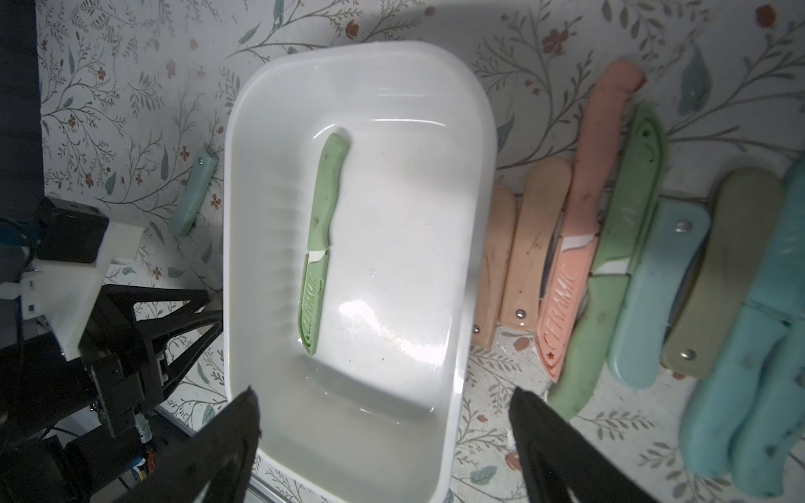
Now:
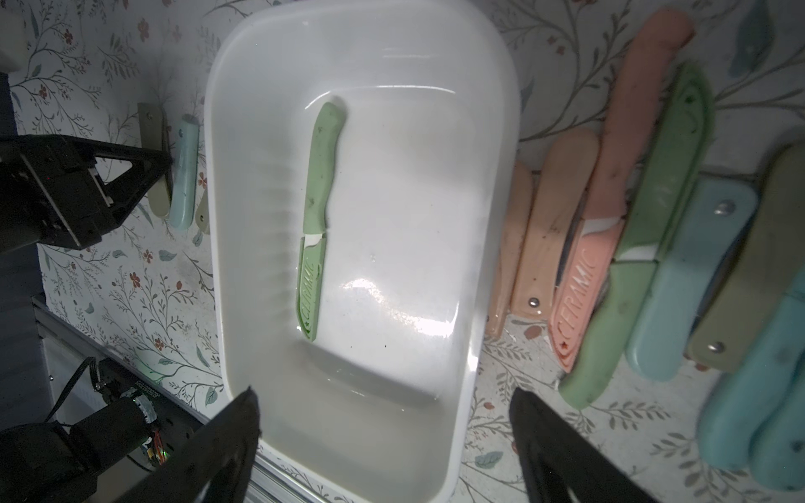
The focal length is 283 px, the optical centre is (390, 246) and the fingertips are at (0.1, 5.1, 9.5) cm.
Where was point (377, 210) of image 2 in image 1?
[376, 229]
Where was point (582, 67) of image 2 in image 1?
[555, 106]
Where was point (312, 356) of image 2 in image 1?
[311, 370]
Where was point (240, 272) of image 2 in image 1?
[248, 284]
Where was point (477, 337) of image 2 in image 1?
[465, 343]
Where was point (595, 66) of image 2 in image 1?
[566, 105]
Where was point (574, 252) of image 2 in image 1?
[555, 267]
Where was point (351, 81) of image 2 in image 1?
[355, 115]
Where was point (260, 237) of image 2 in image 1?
[267, 252]
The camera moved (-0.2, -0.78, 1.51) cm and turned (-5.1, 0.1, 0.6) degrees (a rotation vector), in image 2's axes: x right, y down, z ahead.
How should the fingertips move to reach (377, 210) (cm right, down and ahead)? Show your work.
Same point in image 1: (376, 229)
Lens distortion: small
Corrected for the turn = (376, 229) rotated by (5.1, -0.1, -0.6) degrees = (375, 204)
Parallax in y = 204 − 210 = -6 px, too small to triangulate
Depth by eye ≈ 19.8 cm
Right of the camera ≈ -0.9 cm
Down from the camera ≈ -2.3 cm
From the fingertips = (right, down, depth) − fingertips = (-0.9, -2.3, 19.8) − (0.1, 5.1, 9.5) = (-1.0, -7.4, 10.3) cm
If I closed now, would that point be between the fingertips? no
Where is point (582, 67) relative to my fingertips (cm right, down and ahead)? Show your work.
Same point in image 1: (555, 106)
Lens distortion: small
Corrected for the turn = (555, 106) rotated by (5.1, -0.1, -0.6) degrees = (561, 71)
Parallax in x = 561 − 582 = -21 px
Pixels from centre = 561 − 390 = 171 px
Depth = (focal length × move right − pixels from centre × move ahead) ÷ parallax = (283 × (-0.2) − 171 × 1.51) ÷ (-21) = (-56.6 − 258.21) ÷ (-21) = -314.81 ÷ (-21) = 15.0 cm
Right of the camera ≈ 10.3 cm
Down from the camera ≈ -8.9 cm
From the fingertips = (right, down, depth) − fingertips = (10.3, -8.9, 15.0) − (0.1, 5.1, 9.5) = (10.2, -14.0, 5.5) cm
If I closed now, would that point be between the fingertips? no
